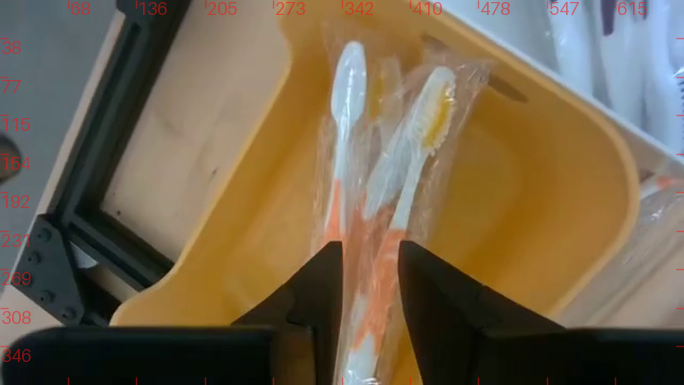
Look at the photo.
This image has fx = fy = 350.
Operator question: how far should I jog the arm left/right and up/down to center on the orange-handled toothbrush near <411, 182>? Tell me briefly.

1.6 centimeters right and 1.4 centimeters up to line up with the orange-handled toothbrush near <411, 182>.

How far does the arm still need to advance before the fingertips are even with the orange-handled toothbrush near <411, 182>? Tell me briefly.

Around 3.2 centimeters forward.

